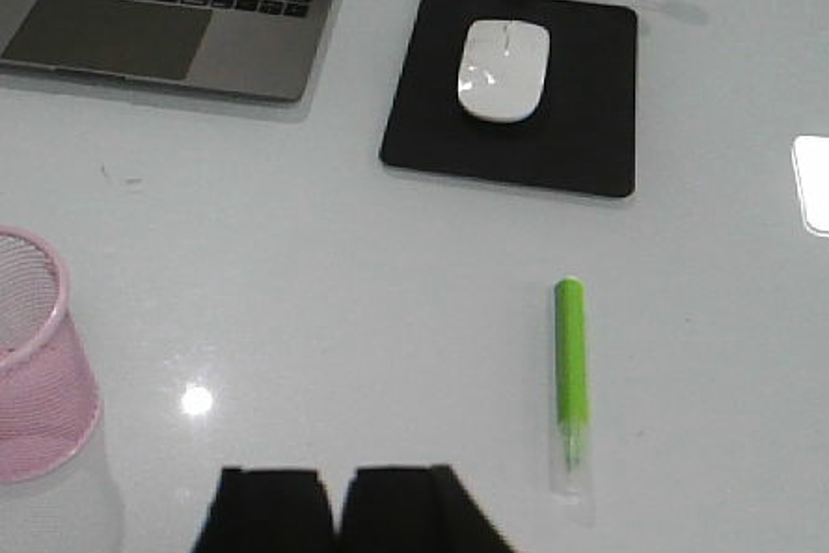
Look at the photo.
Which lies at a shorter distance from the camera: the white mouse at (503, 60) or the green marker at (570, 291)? The green marker.
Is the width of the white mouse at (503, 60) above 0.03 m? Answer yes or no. Yes.
